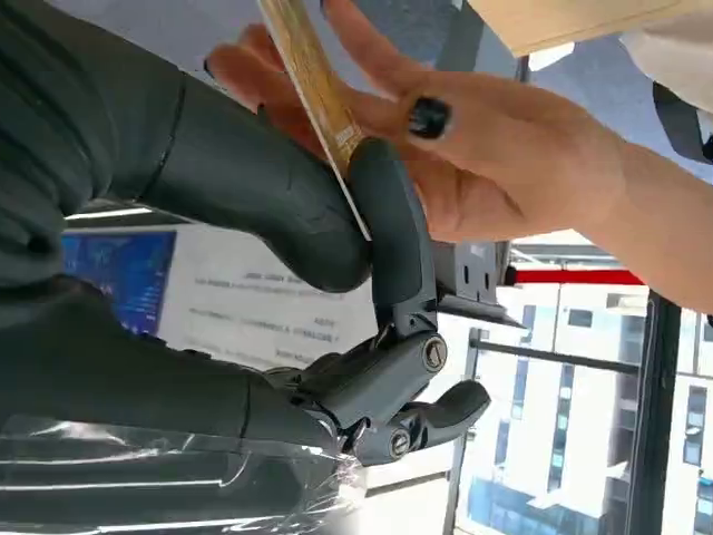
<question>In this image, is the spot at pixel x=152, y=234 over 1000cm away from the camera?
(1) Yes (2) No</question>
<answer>(2) No</answer>
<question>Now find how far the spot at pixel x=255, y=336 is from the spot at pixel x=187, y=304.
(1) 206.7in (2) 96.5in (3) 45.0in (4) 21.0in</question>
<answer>(3) 45.0in</answer>
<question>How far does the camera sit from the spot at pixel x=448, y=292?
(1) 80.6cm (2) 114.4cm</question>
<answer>(2) 114.4cm</answer>
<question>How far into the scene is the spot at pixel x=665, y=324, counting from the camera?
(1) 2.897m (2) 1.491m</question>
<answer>(1) 2.897m</answer>
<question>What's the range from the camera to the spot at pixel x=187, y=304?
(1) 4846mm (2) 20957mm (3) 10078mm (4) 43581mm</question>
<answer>(1) 4846mm</answer>
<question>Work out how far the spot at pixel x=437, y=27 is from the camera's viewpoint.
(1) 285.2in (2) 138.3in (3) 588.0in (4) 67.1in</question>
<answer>(4) 67.1in</answer>
